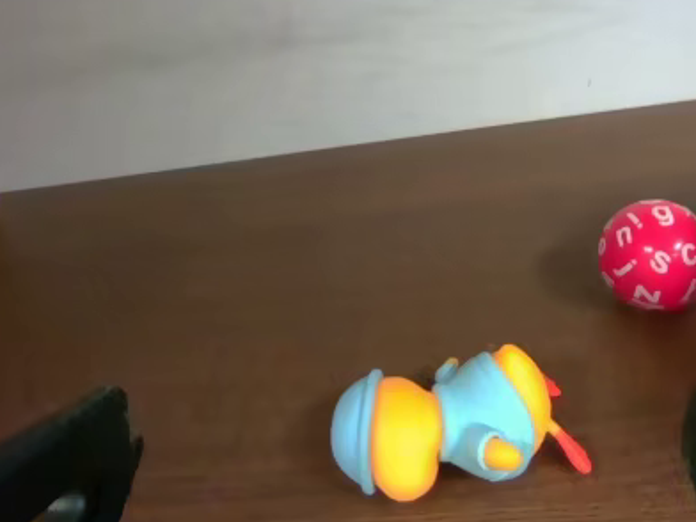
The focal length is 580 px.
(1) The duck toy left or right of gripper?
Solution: right
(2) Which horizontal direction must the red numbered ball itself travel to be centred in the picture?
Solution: left
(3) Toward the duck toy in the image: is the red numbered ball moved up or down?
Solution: down
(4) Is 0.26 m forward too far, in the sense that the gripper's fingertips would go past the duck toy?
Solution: Yes
